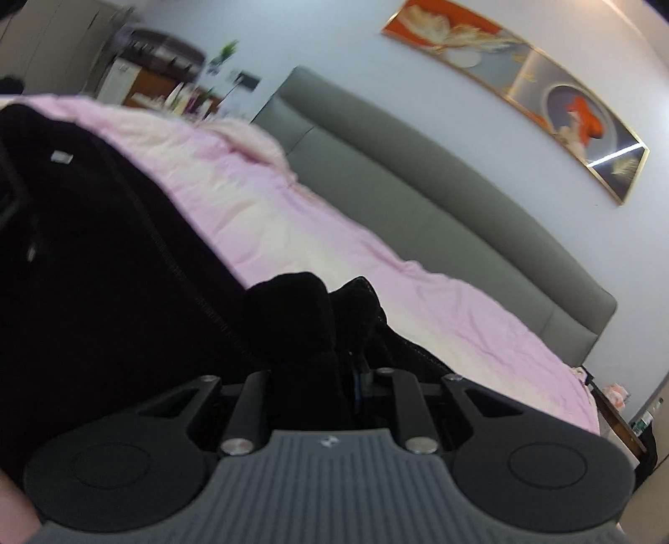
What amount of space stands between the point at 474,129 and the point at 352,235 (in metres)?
0.941

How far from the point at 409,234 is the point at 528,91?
3.444 ft

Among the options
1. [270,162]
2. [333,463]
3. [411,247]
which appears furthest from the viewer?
[411,247]

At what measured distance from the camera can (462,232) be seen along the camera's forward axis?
3.810 ft

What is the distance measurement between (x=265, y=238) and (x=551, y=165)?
142.9 cm

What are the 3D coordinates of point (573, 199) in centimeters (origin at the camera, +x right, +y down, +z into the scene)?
(116.9, -40.2, 116.7)

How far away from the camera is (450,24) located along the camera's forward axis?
1.177 meters

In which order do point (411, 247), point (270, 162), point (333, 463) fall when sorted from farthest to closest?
point (411, 247), point (270, 162), point (333, 463)

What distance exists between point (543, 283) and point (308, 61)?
5.384 ft

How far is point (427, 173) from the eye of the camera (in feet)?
3.915

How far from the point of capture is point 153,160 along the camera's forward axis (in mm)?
509

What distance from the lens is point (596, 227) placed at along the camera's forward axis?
1.147 metres

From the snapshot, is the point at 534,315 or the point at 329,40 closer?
the point at 534,315

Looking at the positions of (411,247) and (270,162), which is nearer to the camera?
(270,162)

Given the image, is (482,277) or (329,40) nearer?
(482,277)

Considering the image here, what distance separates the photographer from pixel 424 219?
1.180 metres

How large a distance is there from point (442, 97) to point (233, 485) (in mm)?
1642

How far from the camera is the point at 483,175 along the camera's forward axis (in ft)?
4.199

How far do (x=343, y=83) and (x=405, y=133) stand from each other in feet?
1.646

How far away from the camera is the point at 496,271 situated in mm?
1127

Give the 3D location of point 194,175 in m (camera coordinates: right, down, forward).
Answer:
(-0.287, -0.215, 0.563)

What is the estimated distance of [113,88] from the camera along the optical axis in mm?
1286

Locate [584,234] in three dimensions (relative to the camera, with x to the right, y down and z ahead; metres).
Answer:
(1.235, -0.234, 1.171)
